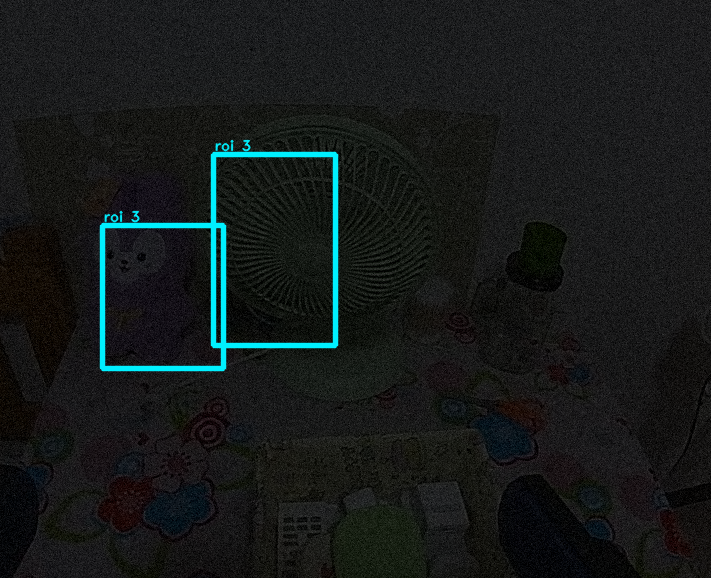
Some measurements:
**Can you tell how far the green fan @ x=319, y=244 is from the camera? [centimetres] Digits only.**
46.6

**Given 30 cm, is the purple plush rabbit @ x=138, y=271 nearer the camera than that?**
no

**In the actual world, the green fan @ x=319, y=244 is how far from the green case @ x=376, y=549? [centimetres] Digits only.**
25.5

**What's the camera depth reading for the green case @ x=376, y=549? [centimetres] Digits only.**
41.1

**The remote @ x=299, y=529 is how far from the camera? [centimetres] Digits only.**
45.2

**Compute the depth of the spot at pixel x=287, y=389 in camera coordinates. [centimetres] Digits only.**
63.7

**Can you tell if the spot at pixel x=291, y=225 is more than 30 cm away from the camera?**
yes

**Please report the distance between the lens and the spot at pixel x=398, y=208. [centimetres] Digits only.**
45.9

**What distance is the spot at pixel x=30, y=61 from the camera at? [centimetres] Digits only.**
52.7

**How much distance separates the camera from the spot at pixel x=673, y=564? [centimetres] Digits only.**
45.9

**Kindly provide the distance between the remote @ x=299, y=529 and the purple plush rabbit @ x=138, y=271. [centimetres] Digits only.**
34.1

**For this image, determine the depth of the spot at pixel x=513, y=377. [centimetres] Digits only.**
68.5

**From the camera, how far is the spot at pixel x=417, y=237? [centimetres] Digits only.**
48.0

